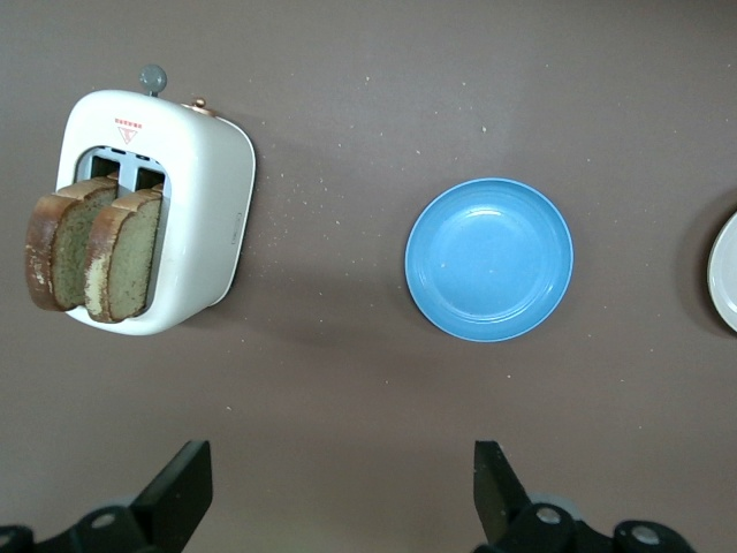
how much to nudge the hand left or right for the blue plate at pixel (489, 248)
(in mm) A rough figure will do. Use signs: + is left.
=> -153
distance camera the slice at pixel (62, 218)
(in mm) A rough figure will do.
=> 335
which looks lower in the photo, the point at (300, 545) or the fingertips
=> the point at (300, 545)
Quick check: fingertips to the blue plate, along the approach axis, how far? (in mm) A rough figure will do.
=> 386
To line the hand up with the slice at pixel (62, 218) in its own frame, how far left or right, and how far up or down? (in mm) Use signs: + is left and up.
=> 225, 95
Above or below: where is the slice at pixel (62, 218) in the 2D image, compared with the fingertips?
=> above
